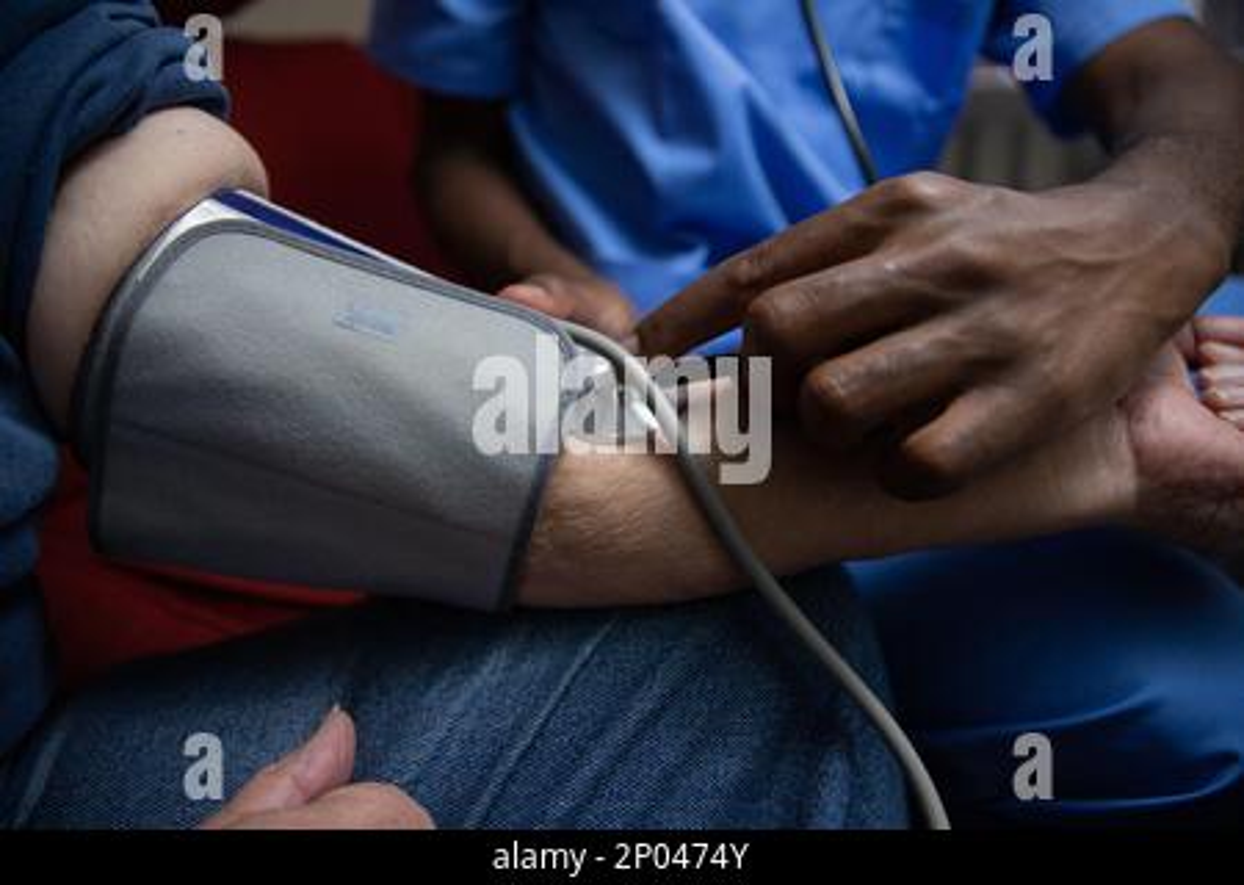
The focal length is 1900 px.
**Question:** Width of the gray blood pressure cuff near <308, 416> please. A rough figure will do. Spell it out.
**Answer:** fourteen centimetres

